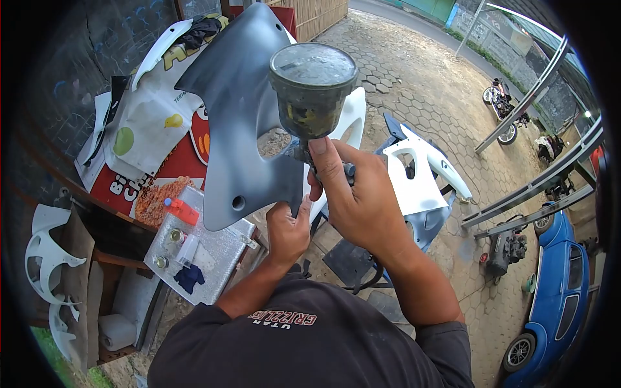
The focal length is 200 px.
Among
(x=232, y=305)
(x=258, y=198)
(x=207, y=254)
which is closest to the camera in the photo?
(x=258, y=198)

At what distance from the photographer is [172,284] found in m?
0.740

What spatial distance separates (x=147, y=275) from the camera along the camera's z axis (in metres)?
1.138

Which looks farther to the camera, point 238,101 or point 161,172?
point 161,172

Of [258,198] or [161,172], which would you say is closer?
[258,198]

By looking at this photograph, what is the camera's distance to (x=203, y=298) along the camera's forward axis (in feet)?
2.441

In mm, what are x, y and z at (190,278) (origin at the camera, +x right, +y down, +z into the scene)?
(-552, 356, 758)

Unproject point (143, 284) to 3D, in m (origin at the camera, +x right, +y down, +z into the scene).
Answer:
(-1.376, 0.686, 1.114)

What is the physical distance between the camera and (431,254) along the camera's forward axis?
1.647m

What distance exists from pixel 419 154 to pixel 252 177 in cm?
98.7

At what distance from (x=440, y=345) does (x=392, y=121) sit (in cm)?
122.7

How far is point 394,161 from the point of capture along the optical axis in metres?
0.982

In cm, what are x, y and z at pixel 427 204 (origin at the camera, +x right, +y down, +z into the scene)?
(61.6, 1.3, 89.5)

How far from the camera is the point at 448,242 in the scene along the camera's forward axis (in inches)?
65.29

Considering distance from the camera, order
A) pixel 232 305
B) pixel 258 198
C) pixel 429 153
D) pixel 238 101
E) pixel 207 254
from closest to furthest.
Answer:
pixel 238 101 < pixel 258 198 < pixel 232 305 < pixel 207 254 < pixel 429 153

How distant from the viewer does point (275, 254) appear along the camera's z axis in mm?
374

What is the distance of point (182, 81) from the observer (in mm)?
204

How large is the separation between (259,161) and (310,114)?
0.163 metres

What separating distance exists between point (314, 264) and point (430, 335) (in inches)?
54.45

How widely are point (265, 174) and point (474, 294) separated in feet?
7.823

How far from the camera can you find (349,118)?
0.478m

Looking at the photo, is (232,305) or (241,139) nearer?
(241,139)

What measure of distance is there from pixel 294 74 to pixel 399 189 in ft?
3.128
